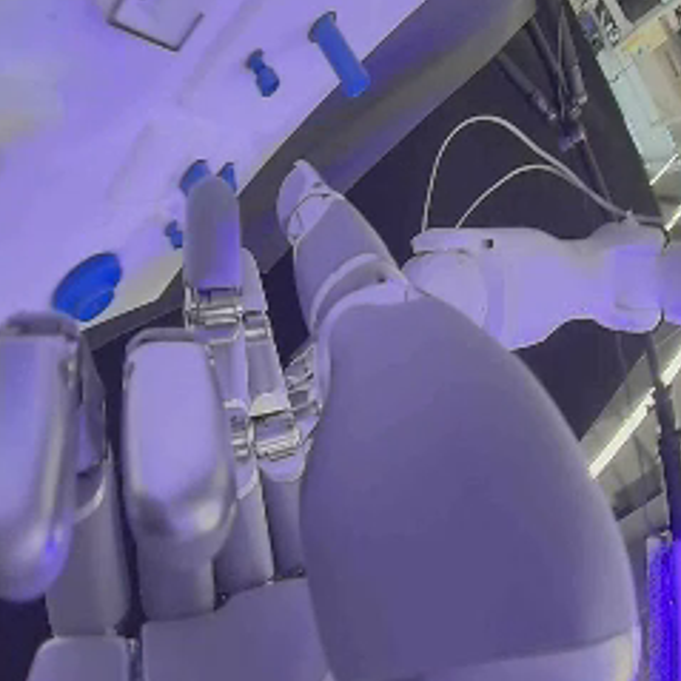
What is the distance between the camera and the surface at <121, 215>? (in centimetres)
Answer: Depth: 24 cm.
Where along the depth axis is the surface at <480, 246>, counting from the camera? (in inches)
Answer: Its depth is about 14 in.
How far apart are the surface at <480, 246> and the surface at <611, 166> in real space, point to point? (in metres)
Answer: Just about 1.17 m.
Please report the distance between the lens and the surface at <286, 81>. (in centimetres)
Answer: Maybe 25 cm.
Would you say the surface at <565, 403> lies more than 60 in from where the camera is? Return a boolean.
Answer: false
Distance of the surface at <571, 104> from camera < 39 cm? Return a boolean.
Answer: false
